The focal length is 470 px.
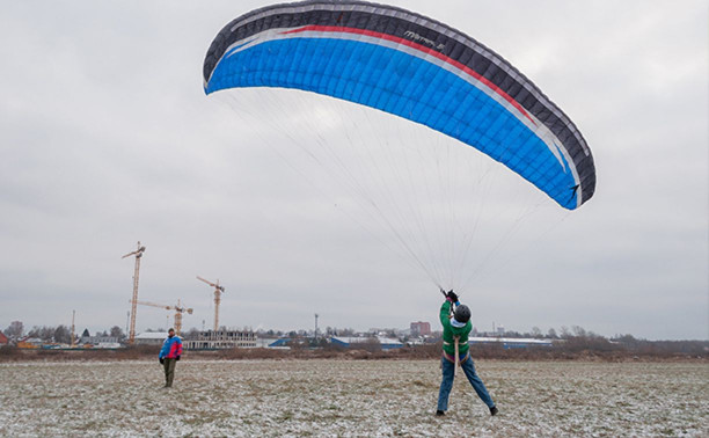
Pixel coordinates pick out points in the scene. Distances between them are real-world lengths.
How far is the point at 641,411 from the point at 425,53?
25.7ft

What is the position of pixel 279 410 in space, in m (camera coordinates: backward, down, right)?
(-8.03, 3.25, -1.26)

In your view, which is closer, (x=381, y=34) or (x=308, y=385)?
(x=381, y=34)

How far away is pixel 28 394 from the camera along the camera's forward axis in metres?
10.2

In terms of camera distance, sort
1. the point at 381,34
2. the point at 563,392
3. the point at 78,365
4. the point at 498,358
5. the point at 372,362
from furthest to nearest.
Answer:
the point at 498,358
the point at 372,362
the point at 78,365
the point at 563,392
the point at 381,34

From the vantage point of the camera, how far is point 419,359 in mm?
35875

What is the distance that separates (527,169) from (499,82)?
85.0 inches

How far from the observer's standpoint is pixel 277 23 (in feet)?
32.4

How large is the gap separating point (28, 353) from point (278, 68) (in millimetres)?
40137

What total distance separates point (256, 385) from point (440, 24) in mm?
9509

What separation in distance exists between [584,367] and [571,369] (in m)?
2.51

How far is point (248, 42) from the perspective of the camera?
33.8 ft

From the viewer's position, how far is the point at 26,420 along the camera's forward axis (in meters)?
7.06

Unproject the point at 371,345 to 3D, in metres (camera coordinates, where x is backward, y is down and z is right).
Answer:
(-70.38, 18.82, 2.49)

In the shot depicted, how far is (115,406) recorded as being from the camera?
8.38m

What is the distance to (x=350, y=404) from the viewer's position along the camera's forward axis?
28.7ft

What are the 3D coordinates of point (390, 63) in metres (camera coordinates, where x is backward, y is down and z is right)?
(-9.97, -3.27, 0.77)

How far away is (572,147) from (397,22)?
4512 millimetres

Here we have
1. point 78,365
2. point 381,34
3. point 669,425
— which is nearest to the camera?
point 669,425

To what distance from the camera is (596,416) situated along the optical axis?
26.0 ft

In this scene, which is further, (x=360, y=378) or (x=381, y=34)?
(x=360, y=378)

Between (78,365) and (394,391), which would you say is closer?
(394,391)

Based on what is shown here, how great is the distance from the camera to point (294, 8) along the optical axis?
31.2 ft
